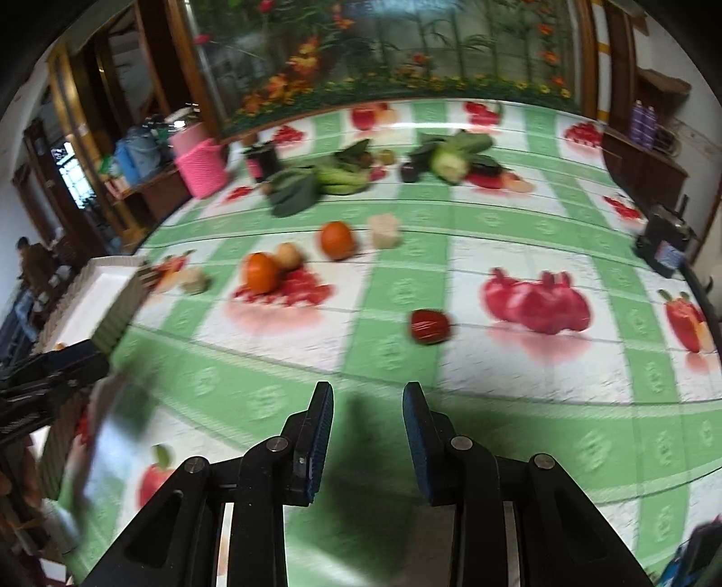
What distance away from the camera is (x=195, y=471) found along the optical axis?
2.39 inches

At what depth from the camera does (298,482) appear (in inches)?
2.64

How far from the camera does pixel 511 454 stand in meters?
0.114

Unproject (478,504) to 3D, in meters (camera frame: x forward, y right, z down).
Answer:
(0.052, 0.027, 0.043)

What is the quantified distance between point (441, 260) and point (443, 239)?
29 millimetres

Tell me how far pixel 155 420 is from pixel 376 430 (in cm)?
16.6

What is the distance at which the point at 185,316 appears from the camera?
0.223 m

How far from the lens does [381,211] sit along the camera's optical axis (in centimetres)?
26.4

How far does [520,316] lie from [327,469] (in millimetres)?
149

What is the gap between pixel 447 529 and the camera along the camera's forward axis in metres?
0.097

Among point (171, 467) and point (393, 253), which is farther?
point (393, 253)

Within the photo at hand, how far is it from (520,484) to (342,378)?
11.6 cm

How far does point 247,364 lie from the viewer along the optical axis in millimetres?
177

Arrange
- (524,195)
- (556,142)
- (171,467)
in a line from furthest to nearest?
1. (556,142)
2. (524,195)
3. (171,467)

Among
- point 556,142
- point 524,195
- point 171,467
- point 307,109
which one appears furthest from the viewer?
point 307,109

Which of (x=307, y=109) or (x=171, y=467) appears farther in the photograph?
(x=307, y=109)

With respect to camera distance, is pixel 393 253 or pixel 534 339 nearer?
pixel 534 339

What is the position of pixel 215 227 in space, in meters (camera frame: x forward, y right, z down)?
(0.326, -0.202, -0.127)

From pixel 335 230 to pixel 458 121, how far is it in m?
0.361

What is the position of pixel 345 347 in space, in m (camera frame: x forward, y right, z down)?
(0.172, -0.011, 0.017)

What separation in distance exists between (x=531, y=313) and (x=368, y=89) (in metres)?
1.229

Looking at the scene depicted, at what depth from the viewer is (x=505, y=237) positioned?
213 mm

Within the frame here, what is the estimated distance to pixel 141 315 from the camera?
0.798 feet
